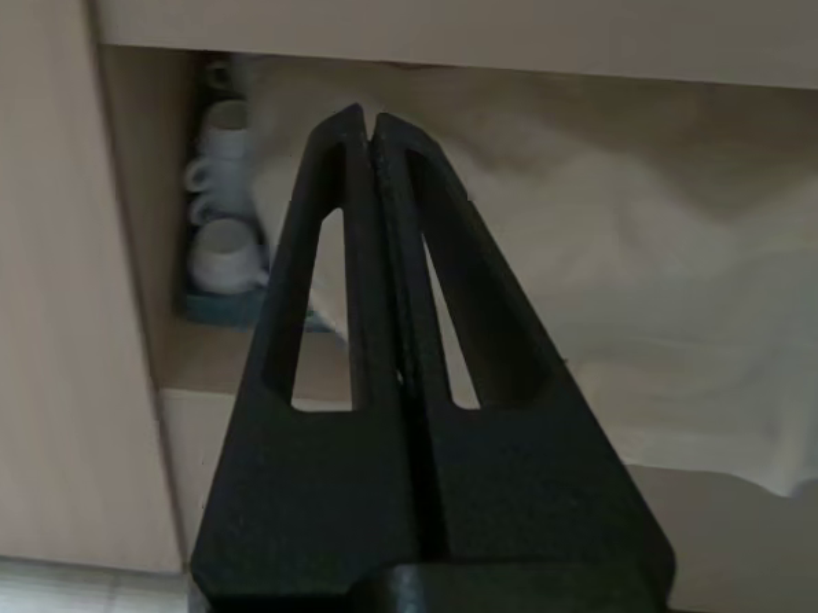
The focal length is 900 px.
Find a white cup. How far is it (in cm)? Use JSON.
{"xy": [227, 261], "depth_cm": 86.4}
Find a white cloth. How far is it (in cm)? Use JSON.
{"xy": [765, 238], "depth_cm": 75.7}
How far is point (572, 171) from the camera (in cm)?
77.5
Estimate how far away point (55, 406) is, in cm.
84.9
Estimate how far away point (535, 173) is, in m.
0.79
